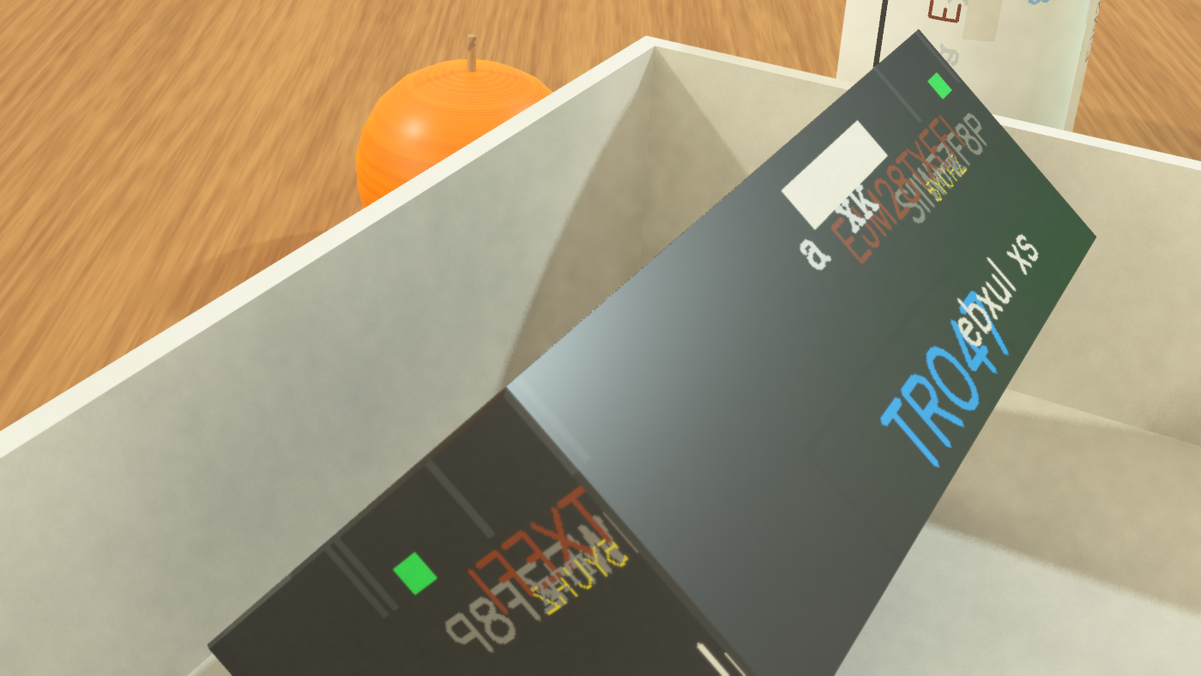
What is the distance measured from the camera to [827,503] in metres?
0.225

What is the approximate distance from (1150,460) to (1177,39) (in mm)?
351

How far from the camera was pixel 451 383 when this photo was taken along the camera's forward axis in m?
0.365

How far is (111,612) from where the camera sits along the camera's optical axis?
274 millimetres

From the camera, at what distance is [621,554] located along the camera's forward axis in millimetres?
199

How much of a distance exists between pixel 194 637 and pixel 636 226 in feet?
0.616

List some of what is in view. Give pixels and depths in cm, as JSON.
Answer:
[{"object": "box", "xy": [715, 425], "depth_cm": 21.9}]

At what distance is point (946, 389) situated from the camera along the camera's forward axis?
261 millimetres

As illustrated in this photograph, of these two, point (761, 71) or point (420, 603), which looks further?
point (761, 71)

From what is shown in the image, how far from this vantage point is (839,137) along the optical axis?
28.2 centimetres

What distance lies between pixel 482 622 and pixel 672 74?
0.752ft

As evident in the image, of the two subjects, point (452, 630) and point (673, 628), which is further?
point (452, 630)

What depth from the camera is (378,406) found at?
337mm

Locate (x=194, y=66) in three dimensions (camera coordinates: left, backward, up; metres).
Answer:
(0.156, -0.588, 0.104)

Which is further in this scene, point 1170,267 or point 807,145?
point 1170,267

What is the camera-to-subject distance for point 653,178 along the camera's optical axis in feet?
1.420

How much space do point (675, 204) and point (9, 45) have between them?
31.0 centimetres

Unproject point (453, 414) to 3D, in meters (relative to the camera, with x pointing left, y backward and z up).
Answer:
(0.036, -0.370, -0.019)
